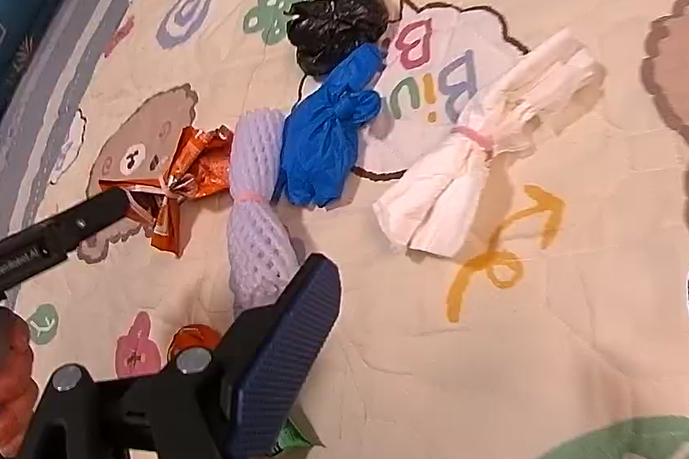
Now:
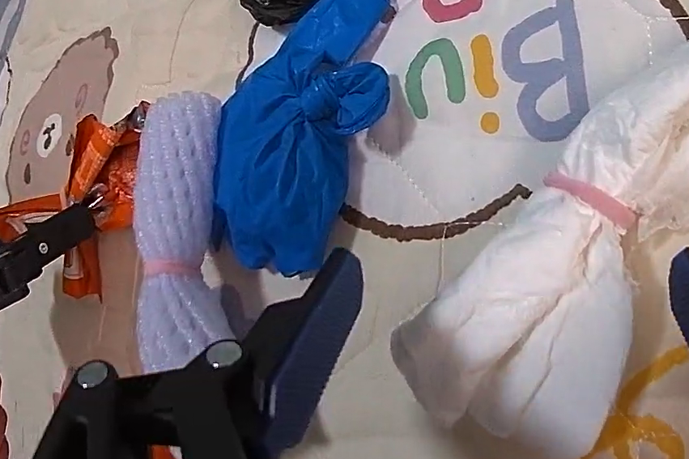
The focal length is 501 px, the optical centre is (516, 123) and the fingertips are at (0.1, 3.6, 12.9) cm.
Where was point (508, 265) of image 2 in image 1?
[428, 164]
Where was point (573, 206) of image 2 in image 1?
[458, 135]
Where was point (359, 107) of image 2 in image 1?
[365, 110]
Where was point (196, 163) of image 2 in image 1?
[271, 145]
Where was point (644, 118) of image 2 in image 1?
[489, 94]
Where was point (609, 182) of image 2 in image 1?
[474, 125]
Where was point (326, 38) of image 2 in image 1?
[348, 78]
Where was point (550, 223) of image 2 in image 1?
[447, 143]
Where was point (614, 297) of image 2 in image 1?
[477, 177]
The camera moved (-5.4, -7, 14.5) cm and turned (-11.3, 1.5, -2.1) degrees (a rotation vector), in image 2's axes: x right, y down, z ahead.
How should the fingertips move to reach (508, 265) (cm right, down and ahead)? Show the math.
Same point in image 1: (428, 164)
Lens distortion: small
Without the rotation = (428, 164) rotated by (11.3, -1.5, 2.1) degrees = (414, 61)
Disparity in y = 61 − 265 = -204 px
Pixels from centre = 61 − 123 = -62 px
Depth = (focal length × move down − pixels from centre × move ahead) ÷ disparity = (501 × (-7) − (-62) × 14.5) ÷ (-204) = (-3507 − (-899)) ÷ (-204) = -2608 ÷ (-204) = 12.8 cm
Right of the camera = (x − centre x) × depth ÷ focal length = (508 − 516) × 12.8 ÷ 501 = -0.2 cm
Down from the camera = (y − centre y) × depth ÷ focal length = (265 − 123) × 12.8 ÷ 501 = 3.6 cm
Offset = (right, down, depth) − fingertips = (-0.2, 3.6, 12.8) − (0.1, 3.6, 12.9) = (-0.3, 0.0, -0.1) cm
Between the fingers? yes
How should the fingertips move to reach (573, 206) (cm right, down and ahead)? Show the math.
Same point in image 1: (458, 135)
Lens distortion: small
Without the rotation = (458, 135) rotated by (11.3, -1.5, 2.1) degrees = (445, 33)
Disparity in y = 33 − 206 = -173 px
Pixels from centre = 33 − 123 = -90 px
Depth = (focal length × move down − pixels from centre × move ahead) ÷ disparity = (501 × (-7) − (-90) × 14.5) ÷ (-173) = (-3507 − (-1305)) ÷ (-173) = -2202 ÷ (-173) = 12.7 cm
Right of the camera = (x − centre x) × depth ÷ focal length = (573 − 516) × 12.7 ÷ 501 = 1.4 cm
Down from the camera = (y − centre y) × depth ÷ focal length = (206 − 123) × 12.7 ÷ 501 = 2.1 cm
Offset = (right, down, depth) − fingertips = (1.4, 2.1, 12.7) − (0.1, 3.6, 12.9) = (1.3, -1.5, -0.2) cm
Between the fingers? maybe
